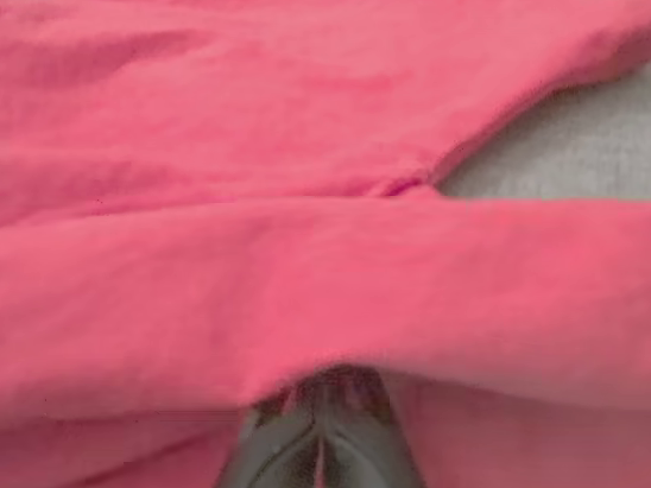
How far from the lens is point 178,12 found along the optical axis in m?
0.198

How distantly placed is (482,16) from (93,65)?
0.124 metres

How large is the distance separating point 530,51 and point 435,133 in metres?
0.043

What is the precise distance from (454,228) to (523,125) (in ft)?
0.279

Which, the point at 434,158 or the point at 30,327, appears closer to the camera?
the point at 30,327

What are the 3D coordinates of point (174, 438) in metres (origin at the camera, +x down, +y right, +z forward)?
(0.036, -0.028, 0.106)

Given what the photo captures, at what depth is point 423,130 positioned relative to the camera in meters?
0.147

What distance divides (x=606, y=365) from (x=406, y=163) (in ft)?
0.215

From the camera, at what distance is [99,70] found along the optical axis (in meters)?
0.178

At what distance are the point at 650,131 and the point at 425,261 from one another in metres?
0.102

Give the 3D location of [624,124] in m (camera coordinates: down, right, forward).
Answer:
(-0.031, 0.078, 0.156)

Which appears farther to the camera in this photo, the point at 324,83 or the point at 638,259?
the point at 324,83

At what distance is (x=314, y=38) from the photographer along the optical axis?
19.0 cm

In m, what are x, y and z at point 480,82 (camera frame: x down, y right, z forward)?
(-0.043, 0.042, 0.162)

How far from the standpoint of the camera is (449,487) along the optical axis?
97mm

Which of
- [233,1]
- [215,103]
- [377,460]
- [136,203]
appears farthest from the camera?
[233,1]

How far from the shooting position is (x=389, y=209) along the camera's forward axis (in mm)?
92

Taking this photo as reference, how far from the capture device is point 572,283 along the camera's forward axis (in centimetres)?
8.2

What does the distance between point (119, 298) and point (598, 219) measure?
7.2 centimetres

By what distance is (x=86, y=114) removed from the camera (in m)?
0.175

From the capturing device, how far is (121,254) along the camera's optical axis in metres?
0.086

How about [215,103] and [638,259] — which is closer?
[638,259]

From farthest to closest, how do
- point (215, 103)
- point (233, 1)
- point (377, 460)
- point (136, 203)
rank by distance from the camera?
point (233, 1) → point (215, 103) → point (136, 203) → point (377, 460)
